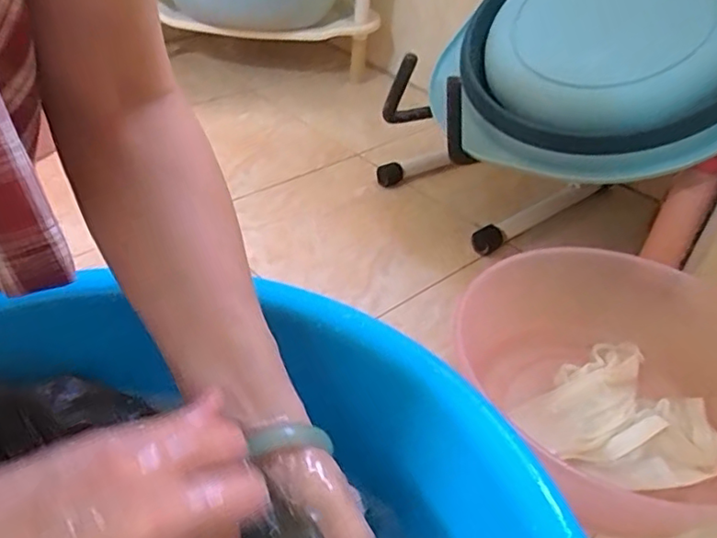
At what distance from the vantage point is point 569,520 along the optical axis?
29.8cm

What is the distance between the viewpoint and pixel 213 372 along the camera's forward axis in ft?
1.052

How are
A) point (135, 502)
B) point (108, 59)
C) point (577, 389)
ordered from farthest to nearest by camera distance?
point (577, 389), point (108, 59), point (135, 502)

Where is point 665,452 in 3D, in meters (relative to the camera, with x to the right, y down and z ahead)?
(0.264, 0.158, 0.505)

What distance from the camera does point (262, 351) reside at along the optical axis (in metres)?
0.340

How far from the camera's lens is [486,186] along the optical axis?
924mm

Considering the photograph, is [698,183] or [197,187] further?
[698,183]

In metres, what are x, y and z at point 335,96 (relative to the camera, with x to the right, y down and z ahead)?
(-0.042, -0.330, 1.149)

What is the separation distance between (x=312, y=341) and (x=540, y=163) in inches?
14.25

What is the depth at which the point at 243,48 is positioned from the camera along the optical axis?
121.8cm

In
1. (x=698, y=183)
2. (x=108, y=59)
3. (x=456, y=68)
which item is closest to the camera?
(x=108, y=59)

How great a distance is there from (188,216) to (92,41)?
0.096 m

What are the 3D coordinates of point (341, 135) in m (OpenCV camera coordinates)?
(-0.028, -0.225, 1.015)

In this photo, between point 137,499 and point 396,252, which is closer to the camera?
point 137,499

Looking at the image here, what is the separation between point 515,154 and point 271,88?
613 millimetres

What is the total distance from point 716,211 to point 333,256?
433 mm

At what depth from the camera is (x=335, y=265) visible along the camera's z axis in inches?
29.05

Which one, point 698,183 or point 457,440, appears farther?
point 698,183

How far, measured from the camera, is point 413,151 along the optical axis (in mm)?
1009

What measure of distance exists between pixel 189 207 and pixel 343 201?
1.704ft

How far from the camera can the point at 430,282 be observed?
72.1 cm

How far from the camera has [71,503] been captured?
0.735 feet

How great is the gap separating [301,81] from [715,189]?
788 mm
